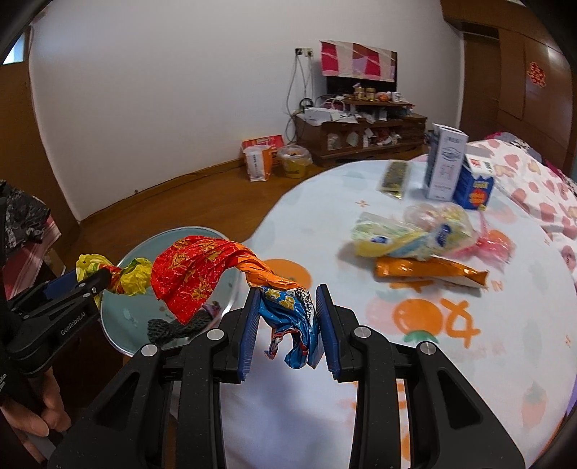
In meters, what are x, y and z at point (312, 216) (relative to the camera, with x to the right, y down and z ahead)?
(0.038, -0.029, 0.305)

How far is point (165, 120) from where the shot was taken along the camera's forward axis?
147.0 centimetres

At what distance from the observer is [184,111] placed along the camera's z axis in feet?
4.910

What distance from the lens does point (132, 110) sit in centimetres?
128.0

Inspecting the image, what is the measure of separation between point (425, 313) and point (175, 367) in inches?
8.62

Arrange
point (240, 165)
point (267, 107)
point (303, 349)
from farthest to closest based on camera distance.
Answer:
point (240, 165) > point (267, 107) > point (303, 349)

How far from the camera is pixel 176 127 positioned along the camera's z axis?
1.552m

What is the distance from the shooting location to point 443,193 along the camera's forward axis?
1.034 ft

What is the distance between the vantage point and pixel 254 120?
1776 mm

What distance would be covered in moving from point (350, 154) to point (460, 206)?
1.647 m

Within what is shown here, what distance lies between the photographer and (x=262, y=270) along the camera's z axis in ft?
0.437

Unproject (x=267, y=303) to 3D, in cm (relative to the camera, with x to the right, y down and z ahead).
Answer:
(-1.0, 3.6, 11.6)

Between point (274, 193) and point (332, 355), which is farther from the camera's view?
point (274, 193)

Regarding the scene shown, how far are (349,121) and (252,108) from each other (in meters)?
0.831

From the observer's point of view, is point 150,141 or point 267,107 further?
point 267,107

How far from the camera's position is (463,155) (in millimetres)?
261

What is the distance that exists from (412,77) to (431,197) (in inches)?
112.73
